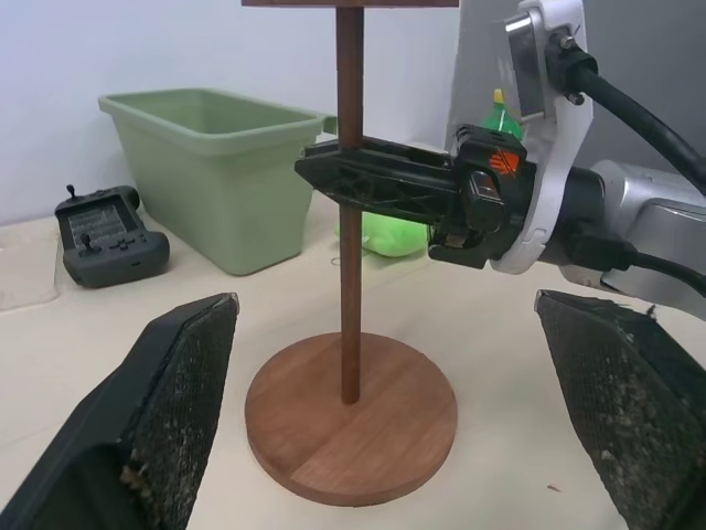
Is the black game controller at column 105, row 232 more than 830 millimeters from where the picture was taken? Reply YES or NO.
NO

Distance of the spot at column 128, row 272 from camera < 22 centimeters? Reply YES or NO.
NO

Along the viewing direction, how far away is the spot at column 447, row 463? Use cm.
26.1 centimeters

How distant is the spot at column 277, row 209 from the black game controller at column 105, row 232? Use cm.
19.6 centimeters

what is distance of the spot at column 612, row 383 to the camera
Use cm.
7.3 centimeters

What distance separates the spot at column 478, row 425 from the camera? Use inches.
11.3 inches

